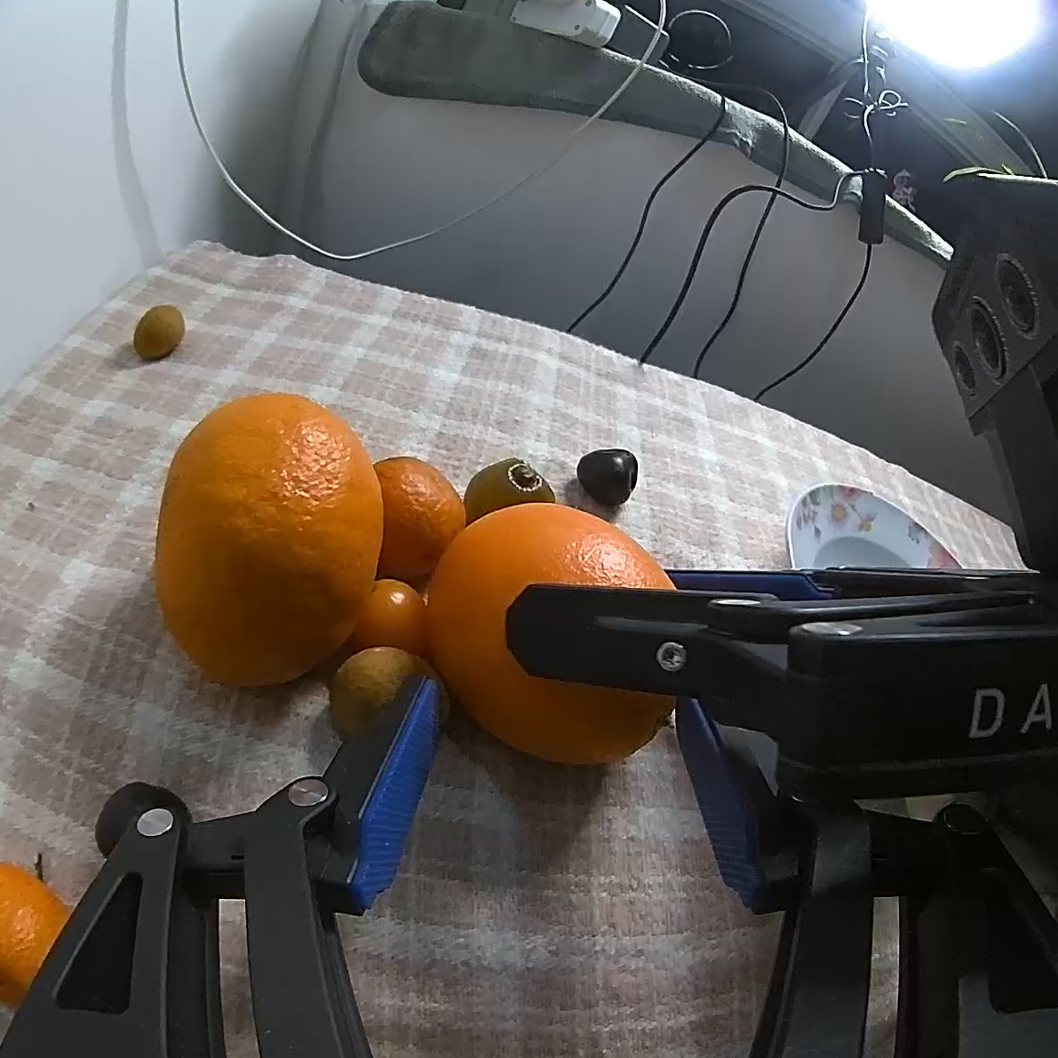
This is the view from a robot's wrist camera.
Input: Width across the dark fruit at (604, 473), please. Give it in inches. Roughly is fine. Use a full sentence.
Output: The physical width of the dark fruit at (604, 473) comes out to 1 in.
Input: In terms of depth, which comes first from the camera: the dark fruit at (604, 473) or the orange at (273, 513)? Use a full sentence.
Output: Between the dark fruit at (604, 473) and the orange at (273, 513), the lens is nearest to the orange.
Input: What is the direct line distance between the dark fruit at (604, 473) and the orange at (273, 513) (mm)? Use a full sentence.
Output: The dark fruit at (604, 473) and the orange at (273, 513) are 147 mm apart.
